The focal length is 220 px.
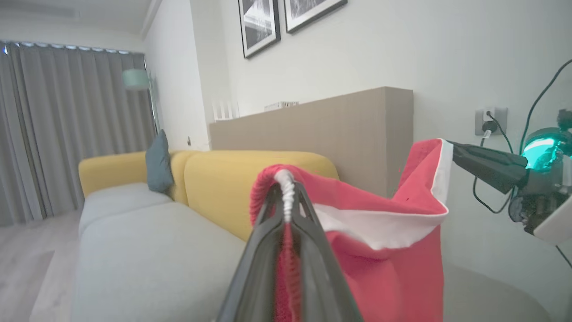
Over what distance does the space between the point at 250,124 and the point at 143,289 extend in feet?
3.308

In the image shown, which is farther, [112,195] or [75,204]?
[75,204]

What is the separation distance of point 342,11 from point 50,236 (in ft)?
9.664

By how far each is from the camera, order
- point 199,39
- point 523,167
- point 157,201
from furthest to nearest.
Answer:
point 199,39
point 157,201
point 523,167

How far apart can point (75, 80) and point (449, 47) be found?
3.803 meters

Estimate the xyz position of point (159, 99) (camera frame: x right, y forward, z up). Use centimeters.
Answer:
(-166.0, 283.9, 94.6)

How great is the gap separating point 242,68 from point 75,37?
253.8 centimetres

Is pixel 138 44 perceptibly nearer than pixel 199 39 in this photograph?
No

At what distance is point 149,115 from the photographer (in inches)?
125.77

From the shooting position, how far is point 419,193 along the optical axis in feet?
0.659

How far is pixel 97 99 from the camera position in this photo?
2.784 metres

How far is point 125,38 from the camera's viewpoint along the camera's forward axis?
114.29 inches

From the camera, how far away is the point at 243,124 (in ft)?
4.699

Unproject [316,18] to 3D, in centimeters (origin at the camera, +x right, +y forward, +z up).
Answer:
(16.7, 115.9, 82.5)

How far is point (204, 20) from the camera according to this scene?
176.6 centimetres

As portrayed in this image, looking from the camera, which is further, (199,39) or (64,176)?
(64,176)

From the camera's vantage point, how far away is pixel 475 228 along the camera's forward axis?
798mm

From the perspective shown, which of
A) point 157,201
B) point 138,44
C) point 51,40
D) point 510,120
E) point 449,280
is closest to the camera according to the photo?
point 449,280

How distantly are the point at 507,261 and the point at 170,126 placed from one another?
3.040 metres

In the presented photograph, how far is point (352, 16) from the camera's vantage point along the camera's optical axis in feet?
3.369

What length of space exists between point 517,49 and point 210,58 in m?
1.891

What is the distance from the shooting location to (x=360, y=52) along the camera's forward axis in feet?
3.379

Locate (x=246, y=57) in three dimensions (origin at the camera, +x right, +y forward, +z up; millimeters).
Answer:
(-307, 1678, 875)
